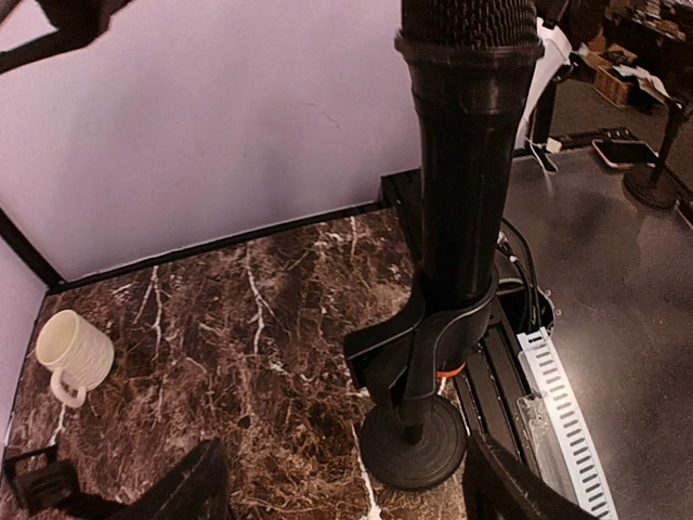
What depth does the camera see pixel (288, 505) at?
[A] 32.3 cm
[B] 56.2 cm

A

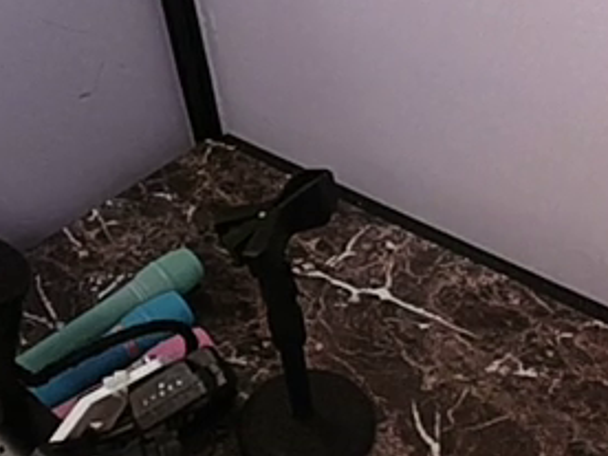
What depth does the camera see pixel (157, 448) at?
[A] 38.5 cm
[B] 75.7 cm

A

